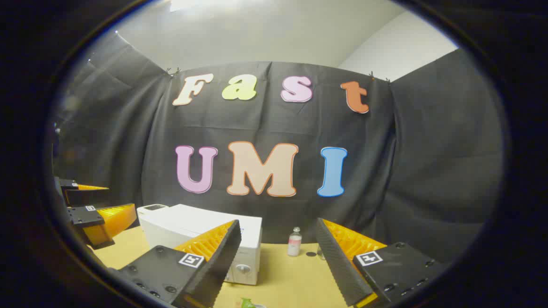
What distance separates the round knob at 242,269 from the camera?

about 30.9 cm

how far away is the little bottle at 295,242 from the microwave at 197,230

about 43.8 cm

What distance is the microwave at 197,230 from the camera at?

about 37.5 cm

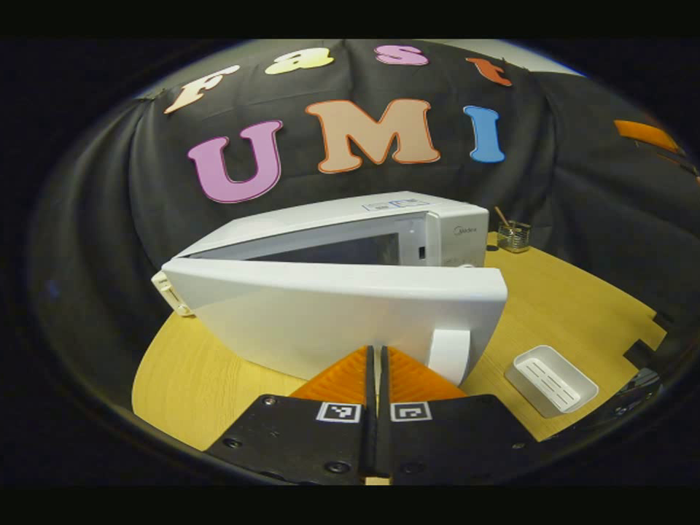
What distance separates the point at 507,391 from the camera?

about 20.2 cm

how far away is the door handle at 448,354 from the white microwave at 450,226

about 18.1 cm

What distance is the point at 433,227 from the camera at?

about 25.5 cm

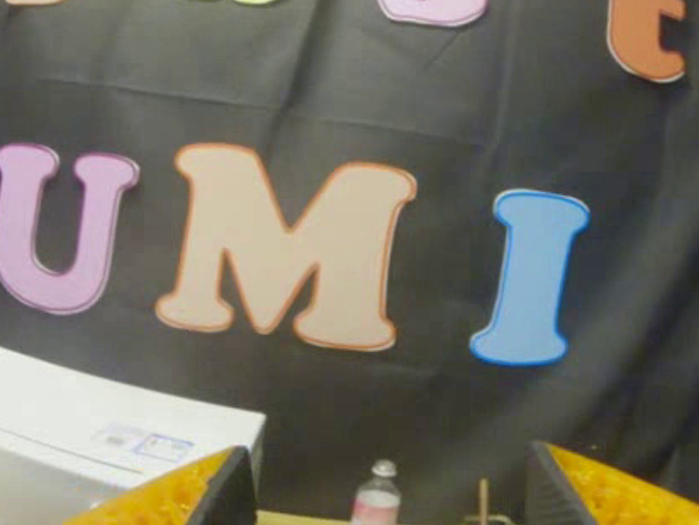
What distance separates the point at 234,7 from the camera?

about 79.9 cm

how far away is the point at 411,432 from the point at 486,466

about 14.3 cm

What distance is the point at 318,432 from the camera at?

about 79.1 cm

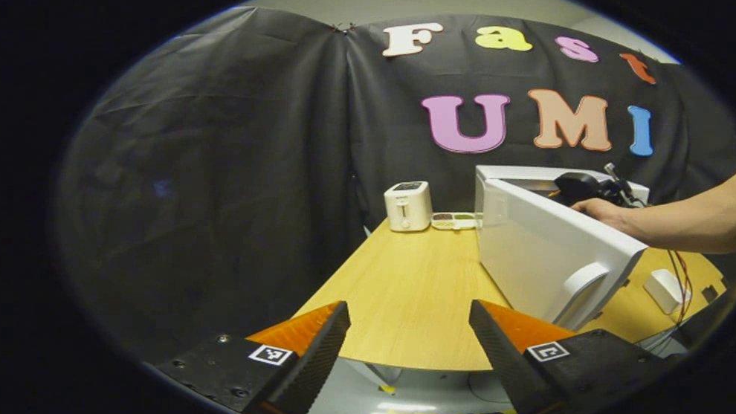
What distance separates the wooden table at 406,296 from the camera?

about 42.3 cm

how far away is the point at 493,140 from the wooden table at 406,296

about 66.0 cm

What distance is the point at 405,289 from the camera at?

about 45.0 cm

